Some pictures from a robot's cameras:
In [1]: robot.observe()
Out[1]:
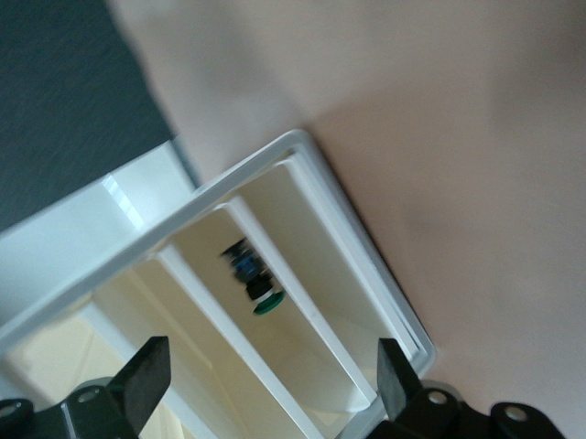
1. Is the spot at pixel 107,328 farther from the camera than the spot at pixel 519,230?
yep
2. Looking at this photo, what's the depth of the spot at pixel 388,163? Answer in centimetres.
roughly 26.0 cm
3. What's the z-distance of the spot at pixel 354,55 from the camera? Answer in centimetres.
roughly 22.4 cm
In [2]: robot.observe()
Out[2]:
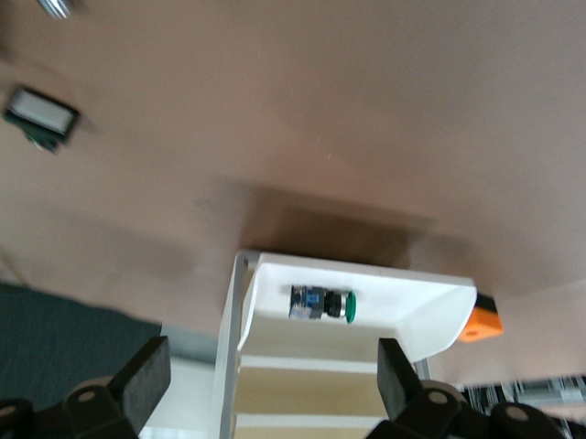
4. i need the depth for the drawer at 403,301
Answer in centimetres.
roughly 55.2 cm
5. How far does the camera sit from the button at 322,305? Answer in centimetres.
roughly 48.3 cm
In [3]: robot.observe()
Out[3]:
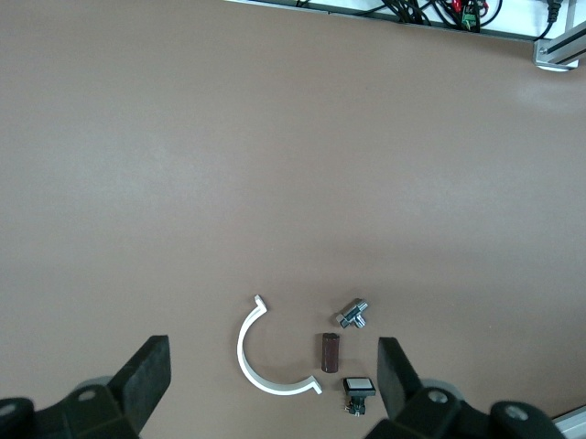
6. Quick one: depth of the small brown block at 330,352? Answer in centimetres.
roughly 59.7 cm
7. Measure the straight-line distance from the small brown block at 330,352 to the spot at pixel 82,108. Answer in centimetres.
roughly 56.9 cm
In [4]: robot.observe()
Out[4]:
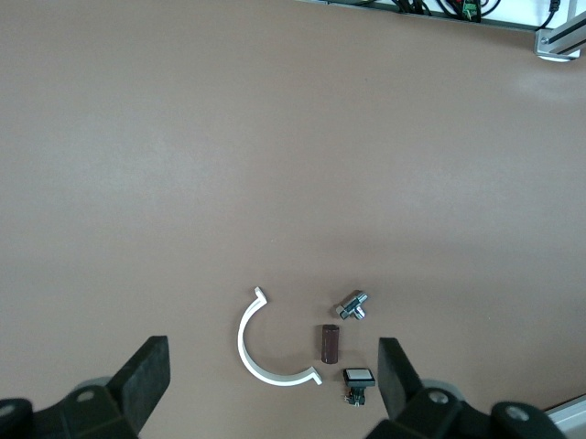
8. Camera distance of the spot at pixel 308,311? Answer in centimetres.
roughly 62.0 cm
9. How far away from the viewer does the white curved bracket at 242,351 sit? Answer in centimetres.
roughly 59.4 cm
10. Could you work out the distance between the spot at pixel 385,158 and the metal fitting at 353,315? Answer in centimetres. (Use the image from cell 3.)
roughly 27.5 cm
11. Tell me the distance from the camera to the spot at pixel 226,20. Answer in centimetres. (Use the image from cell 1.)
roughly 31.4 cm
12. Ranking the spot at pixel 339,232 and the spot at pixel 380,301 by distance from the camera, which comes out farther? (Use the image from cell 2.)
the spot at pixel 380,301
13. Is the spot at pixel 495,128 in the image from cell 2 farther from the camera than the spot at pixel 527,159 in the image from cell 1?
yep
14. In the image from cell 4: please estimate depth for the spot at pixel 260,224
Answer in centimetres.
roughly 60.3 cm
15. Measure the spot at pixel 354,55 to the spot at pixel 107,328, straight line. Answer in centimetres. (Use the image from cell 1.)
roughly 25.4 cm
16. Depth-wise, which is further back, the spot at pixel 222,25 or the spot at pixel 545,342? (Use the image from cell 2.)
the spot at pixel 545,342
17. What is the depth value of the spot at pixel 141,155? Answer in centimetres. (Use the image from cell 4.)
roughly 57.8 cm
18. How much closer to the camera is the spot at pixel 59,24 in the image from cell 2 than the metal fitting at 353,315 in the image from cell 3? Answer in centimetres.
34.6 cm
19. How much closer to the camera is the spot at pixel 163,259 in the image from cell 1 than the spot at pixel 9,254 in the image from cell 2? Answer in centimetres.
30.3 cm
